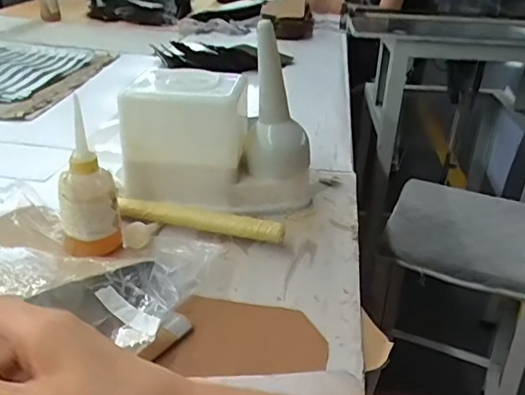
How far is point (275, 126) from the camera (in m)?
0.63
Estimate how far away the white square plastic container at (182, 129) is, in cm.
68.0
